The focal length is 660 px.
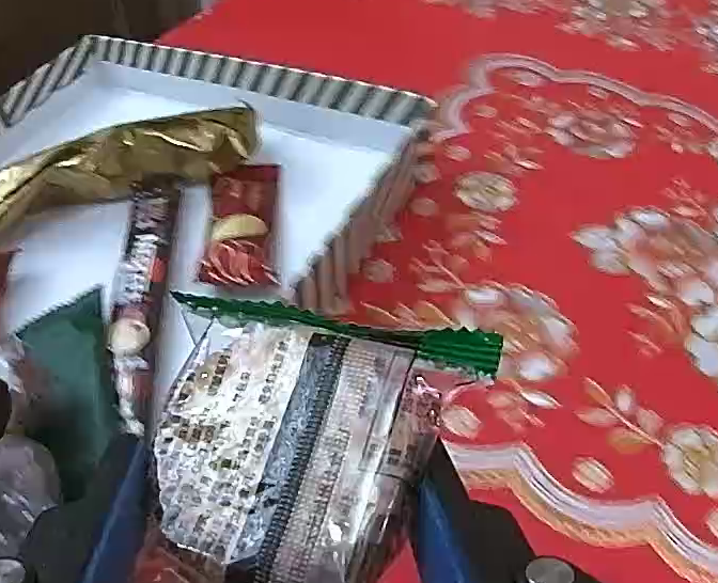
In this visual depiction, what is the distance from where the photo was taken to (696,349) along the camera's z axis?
236mm

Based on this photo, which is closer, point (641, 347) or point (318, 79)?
point (641, 347)

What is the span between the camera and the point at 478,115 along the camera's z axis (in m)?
0.343

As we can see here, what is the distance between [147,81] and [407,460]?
319mm

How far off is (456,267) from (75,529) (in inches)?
8.19

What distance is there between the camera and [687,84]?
36.7cm

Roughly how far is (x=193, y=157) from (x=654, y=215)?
0.216 metres

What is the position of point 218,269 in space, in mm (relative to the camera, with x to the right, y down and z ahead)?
(-55, -9, 253)

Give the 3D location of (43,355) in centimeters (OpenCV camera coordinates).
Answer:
(-11.5, 2.4, 22.0)

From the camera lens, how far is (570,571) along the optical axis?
0.252 feet

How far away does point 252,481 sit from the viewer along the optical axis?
0.336ft

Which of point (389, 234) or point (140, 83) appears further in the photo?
point (140, 83)

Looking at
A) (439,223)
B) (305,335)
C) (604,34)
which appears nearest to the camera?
(305,335)

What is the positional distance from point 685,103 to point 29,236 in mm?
374

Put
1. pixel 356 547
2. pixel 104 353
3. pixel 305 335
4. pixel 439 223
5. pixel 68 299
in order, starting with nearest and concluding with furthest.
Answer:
pixel 356 547 < pixel 305 335 < pixel 104 353 < pixel 68 299 < pixel 439 223

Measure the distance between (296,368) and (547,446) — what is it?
130mm

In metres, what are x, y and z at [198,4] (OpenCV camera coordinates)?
(-0.190, -0.353, 0.737)

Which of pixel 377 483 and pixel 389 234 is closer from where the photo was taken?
pixel 377 483

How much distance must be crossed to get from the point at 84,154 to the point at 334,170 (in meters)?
0.117

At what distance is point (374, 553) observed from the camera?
97mm

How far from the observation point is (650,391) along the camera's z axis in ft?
0.738

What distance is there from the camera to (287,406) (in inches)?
4.33

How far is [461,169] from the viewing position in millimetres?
311
